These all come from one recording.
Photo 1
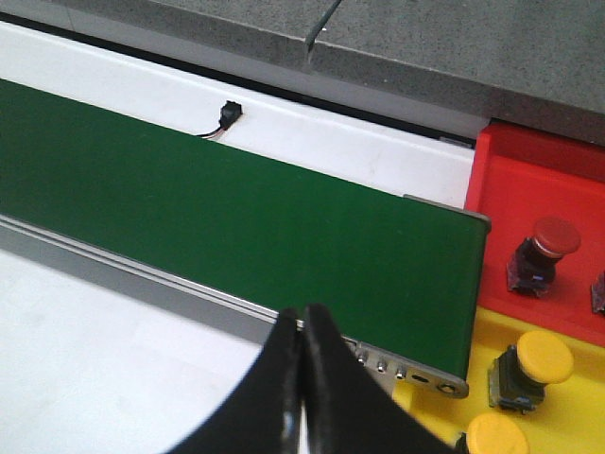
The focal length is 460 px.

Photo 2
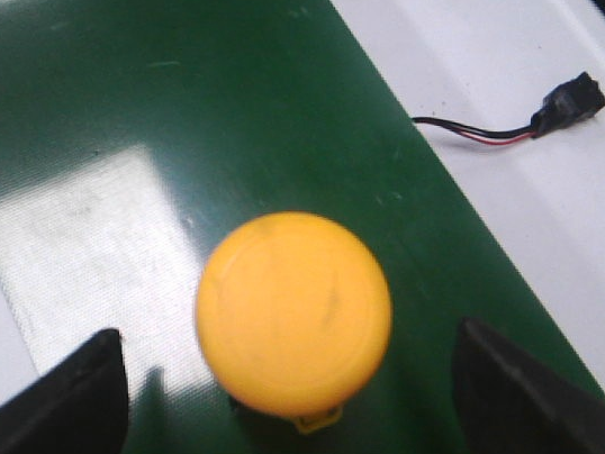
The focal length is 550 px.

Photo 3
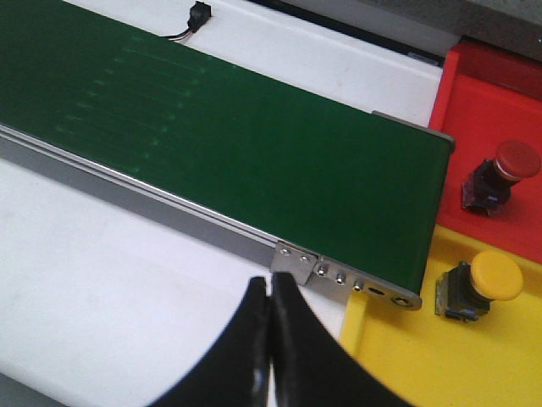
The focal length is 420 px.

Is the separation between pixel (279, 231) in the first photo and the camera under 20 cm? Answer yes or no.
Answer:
No.
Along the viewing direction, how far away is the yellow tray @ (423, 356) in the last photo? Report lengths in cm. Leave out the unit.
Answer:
34.9
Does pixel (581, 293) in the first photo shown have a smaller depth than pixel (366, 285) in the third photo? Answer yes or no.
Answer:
No.
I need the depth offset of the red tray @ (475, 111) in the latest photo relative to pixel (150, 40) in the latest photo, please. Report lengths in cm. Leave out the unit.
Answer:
8.3
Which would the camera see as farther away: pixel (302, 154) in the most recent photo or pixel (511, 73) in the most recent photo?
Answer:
pixel (511, 73) in the most recent photo
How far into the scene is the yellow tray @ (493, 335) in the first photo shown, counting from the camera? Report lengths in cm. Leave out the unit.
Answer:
39.8
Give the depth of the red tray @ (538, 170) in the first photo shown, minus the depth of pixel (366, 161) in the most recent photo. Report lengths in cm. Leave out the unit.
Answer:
18.8
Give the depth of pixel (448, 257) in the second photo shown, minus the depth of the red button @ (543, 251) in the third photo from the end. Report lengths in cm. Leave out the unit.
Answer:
-20.1
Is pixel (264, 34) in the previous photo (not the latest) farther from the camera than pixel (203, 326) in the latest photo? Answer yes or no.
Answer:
No.
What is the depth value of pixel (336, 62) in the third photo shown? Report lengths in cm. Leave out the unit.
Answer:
50.8
